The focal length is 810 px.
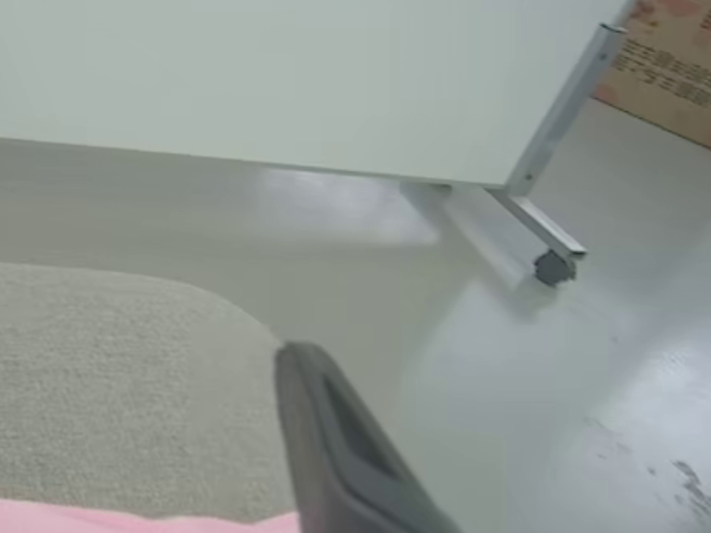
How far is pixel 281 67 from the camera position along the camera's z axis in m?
1.098

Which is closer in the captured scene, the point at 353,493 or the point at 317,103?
the point at 353,493

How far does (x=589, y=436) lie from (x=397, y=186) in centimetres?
54.8

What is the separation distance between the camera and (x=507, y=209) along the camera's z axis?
1.438 metres

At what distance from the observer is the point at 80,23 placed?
92.0cm

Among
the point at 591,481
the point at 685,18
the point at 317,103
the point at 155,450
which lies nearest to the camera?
the point at 155,450

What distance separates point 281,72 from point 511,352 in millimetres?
481

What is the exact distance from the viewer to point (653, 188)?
1.897m

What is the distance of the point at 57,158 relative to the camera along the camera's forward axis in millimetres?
1119

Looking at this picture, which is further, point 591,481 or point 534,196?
point 534,196

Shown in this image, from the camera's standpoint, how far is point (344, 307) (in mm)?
1127

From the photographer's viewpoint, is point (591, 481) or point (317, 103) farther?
point (317, 103)

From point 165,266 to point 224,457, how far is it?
741 millimetres

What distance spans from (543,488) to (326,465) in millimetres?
948

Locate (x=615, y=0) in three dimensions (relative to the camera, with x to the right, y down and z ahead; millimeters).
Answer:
(347, -372, 1299)

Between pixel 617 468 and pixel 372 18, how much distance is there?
2.047 feet

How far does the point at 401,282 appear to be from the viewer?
1.229 metres

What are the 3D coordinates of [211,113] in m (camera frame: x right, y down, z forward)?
(-0.188, -0.208, 1.091)

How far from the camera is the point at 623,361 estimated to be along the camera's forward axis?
128.0cm

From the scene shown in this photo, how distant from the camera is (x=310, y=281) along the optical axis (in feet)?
3.747

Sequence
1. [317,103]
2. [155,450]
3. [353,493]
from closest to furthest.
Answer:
[353,493], [155,450], [317,103]

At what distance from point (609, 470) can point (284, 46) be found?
2.102ft

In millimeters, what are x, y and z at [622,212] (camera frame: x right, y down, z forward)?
(473, -99, 1735)
